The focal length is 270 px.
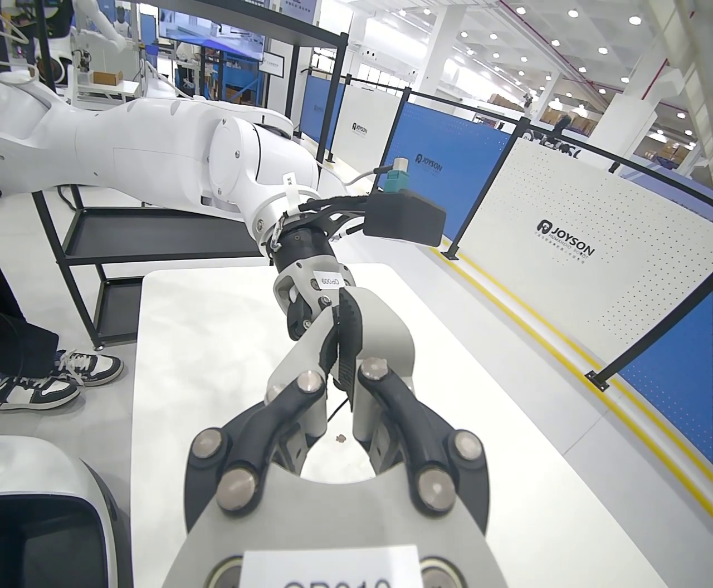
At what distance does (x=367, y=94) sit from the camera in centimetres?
237.4

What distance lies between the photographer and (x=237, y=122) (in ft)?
0.794

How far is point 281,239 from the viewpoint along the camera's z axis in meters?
0.249

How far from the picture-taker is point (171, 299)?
1.481 ft

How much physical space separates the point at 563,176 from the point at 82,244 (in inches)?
81.57

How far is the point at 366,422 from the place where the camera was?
86 mm

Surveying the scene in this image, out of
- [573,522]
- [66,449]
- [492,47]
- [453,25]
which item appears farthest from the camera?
[492,47]

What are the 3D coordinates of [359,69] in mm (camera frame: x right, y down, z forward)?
(164, -4060, 4800)

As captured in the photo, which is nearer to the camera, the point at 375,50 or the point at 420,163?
the point at 420,163

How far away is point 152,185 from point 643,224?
6.020 ft

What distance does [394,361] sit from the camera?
0.311 ft

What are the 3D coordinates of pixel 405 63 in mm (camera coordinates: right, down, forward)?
(1007, -4139, 4728)

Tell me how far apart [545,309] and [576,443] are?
712 mm

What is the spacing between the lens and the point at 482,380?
51.2 cm

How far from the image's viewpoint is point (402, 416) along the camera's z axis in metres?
0.072

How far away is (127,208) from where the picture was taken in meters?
0.895

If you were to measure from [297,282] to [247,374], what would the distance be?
23.7 cm

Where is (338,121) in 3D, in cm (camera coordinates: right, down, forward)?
(-11.2, -167.0, 263.5)

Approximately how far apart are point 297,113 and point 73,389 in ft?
10.349

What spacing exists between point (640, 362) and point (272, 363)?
182.3cm

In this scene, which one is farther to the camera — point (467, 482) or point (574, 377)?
point (574, 377)

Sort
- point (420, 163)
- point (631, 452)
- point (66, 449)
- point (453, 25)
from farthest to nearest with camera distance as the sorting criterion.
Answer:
1. point (453, 25)
2. point (420, 163)
3. point (631, 452)
4. point (66, 449)

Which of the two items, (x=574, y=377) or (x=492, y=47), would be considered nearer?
(x=574, y=377)
